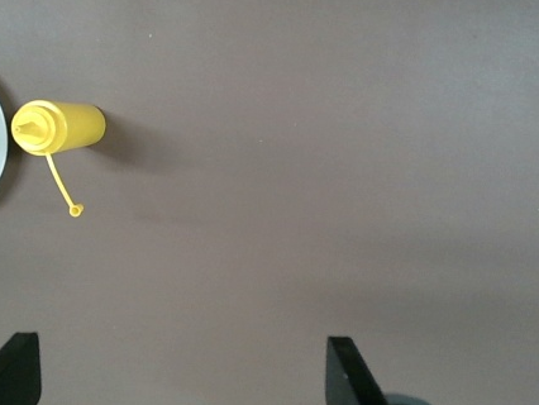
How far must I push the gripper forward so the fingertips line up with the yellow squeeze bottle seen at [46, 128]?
11.0 in
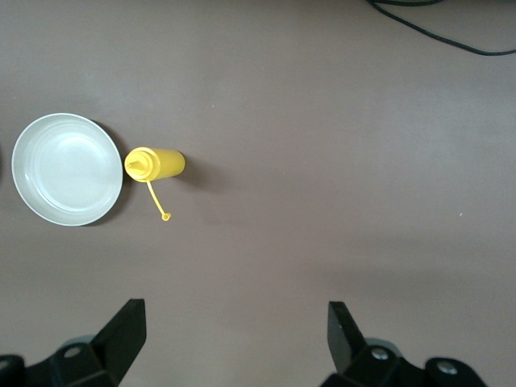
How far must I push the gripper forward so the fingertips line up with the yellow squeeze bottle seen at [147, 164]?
11.1 in
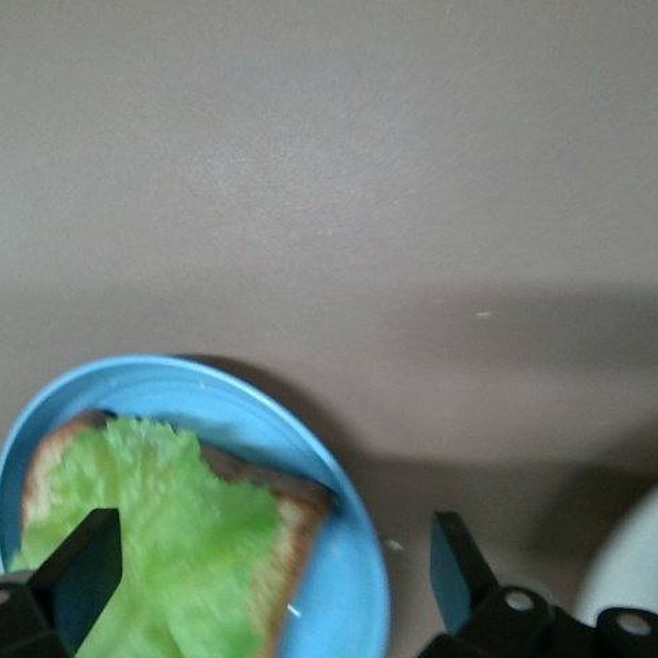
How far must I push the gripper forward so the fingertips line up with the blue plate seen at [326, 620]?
3.3 in
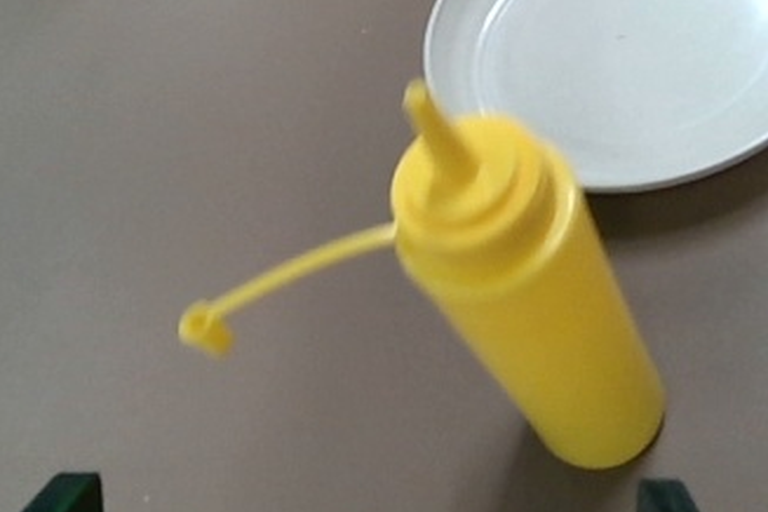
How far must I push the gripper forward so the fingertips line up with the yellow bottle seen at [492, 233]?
1.9 in
